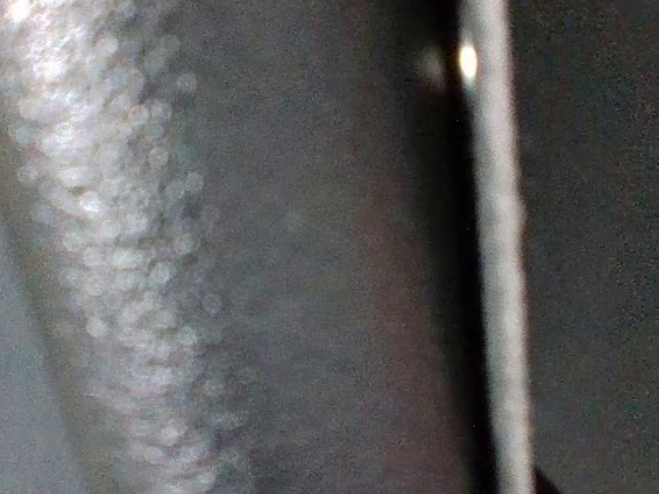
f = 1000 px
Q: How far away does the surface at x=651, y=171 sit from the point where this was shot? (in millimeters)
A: 154 millimeters, roughly.
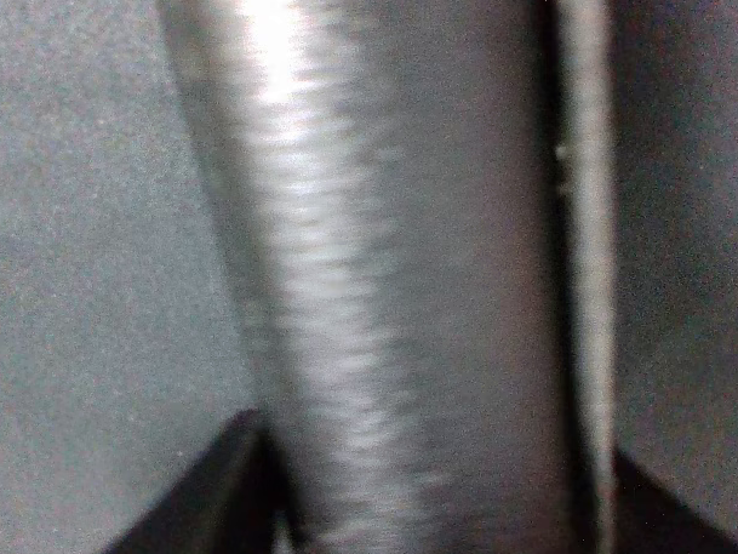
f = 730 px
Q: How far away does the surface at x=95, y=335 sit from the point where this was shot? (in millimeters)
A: 124 millimeters, roughly.
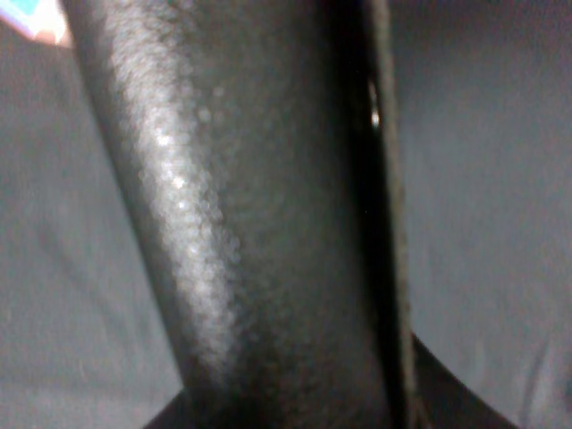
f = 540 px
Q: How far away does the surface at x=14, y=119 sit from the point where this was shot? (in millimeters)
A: 247 millimeters, roughly.
